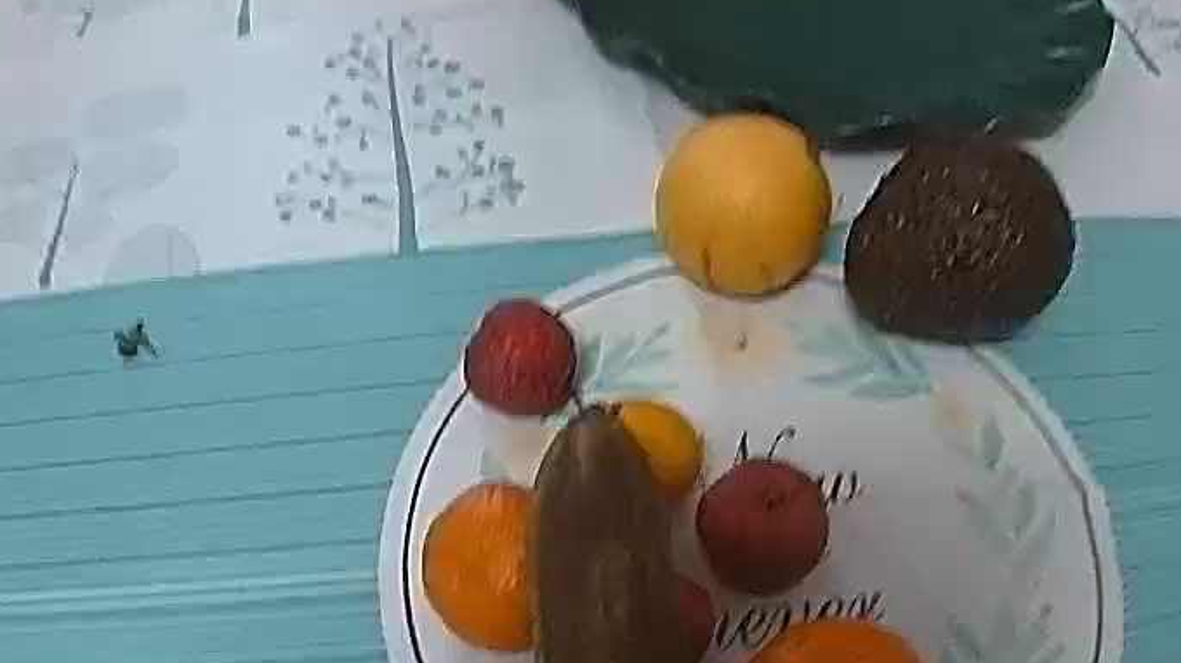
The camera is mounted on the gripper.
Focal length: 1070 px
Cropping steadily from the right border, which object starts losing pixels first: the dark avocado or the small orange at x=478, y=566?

The dark avocado

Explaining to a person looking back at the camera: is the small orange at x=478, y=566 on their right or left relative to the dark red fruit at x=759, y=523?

Right

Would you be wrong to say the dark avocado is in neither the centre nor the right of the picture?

Yes

